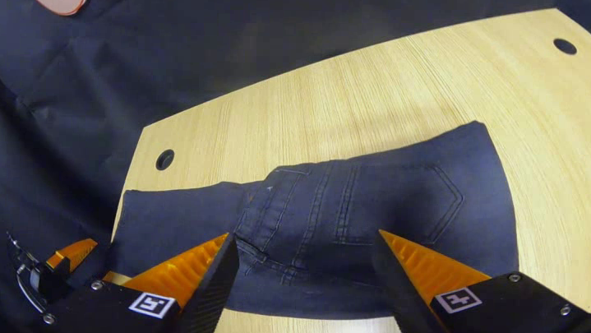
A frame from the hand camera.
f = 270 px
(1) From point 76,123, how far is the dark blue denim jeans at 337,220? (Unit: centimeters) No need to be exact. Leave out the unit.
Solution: 87
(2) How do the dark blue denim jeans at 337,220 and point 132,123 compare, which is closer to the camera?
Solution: dark blue denim jeans at 337,220
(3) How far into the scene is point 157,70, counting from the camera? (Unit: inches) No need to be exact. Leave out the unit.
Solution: 21
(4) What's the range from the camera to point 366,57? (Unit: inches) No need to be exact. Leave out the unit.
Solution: 18
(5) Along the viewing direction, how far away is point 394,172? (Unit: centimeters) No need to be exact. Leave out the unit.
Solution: 27
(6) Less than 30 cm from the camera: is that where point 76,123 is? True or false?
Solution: false
